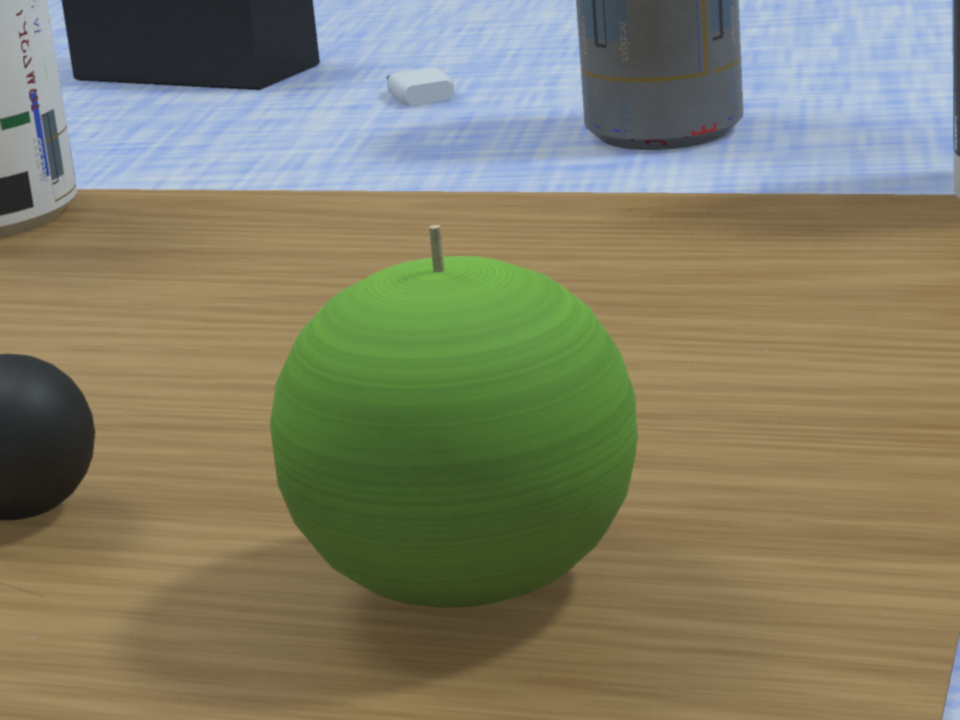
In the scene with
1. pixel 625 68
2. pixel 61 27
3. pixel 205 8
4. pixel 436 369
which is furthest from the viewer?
pixel 61 27

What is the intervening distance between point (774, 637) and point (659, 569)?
0.140 feet

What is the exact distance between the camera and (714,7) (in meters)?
0.818

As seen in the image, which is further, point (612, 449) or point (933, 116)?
point (933, 116)

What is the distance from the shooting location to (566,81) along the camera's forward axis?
958mm

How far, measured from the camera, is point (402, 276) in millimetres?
467

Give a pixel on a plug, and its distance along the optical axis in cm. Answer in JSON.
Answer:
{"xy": [420, 86], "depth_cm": 93.5}

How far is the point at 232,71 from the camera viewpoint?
99.6 centimetres

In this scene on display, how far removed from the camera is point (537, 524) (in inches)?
17.65

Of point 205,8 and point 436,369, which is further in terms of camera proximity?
point 205,8

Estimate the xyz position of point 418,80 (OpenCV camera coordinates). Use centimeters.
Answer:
(-2.7, -12.4, 93.9)

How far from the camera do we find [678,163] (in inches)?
32.16

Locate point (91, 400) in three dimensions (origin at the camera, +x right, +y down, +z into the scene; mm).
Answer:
(-115, 12, 625)

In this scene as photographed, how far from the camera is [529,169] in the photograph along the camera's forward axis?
0.827 metres

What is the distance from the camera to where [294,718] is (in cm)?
44.1

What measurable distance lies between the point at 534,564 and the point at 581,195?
342 mm

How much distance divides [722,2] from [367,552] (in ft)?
1.398

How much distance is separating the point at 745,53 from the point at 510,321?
55.9cm
